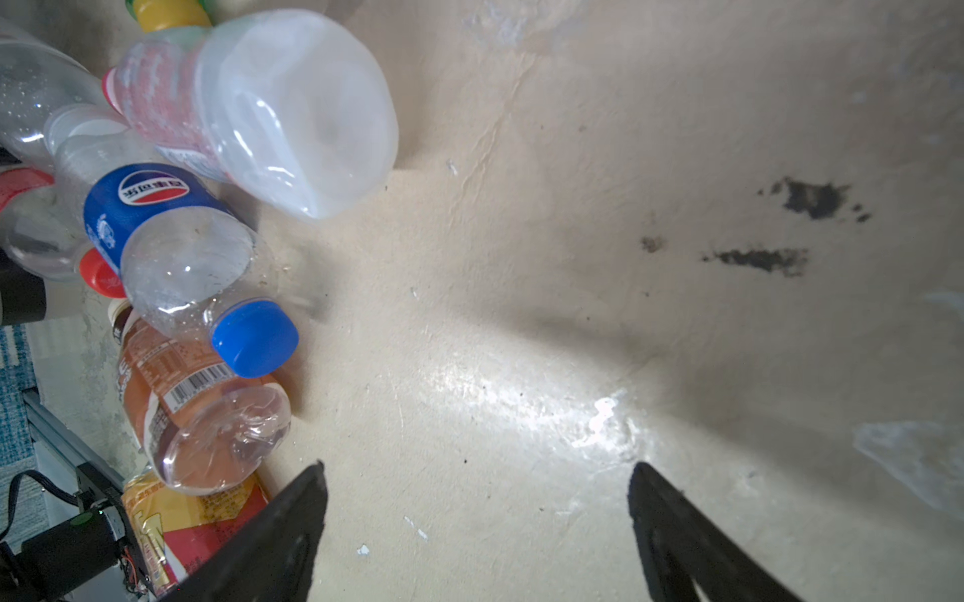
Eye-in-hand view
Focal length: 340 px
The side of the gripper that the blue-label bottle located at (x=156, y=229) is on is the left.
Per the wrist feed, pointing the jaws at the blue-label bottle located at (x=156, y=229) needs a move up.
The blue-label bottle located at (x=156, y=229) lies ahead of the gripper tips, along the gripper axis, by 8 centimeters.
